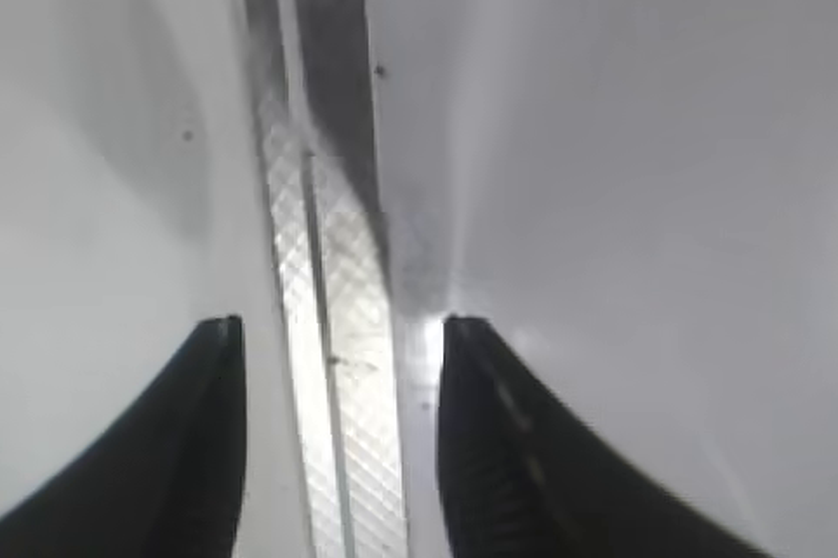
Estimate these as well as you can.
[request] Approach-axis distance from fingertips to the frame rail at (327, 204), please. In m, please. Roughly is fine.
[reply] 0.02 meters.
